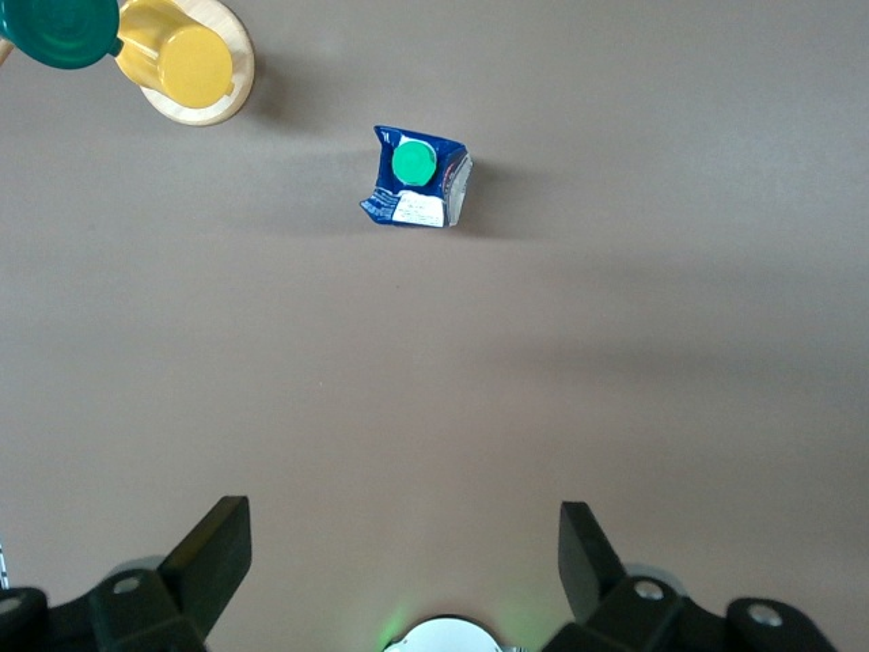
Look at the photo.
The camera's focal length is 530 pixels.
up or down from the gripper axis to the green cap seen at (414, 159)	up
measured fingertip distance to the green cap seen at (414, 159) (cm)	29.0
